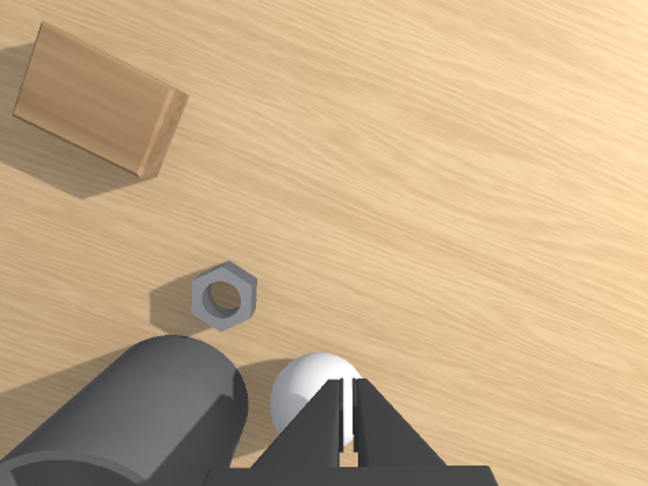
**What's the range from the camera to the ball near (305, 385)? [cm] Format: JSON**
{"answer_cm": 18.0}

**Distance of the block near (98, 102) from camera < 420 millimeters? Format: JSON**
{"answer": true}

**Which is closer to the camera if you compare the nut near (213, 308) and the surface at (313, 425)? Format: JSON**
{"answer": "surface at (313, 425)"}

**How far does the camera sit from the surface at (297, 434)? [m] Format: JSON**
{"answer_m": 0.126}

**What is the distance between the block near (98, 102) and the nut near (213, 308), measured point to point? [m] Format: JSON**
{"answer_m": 0.093}

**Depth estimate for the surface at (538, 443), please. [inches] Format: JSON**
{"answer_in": 8.6}

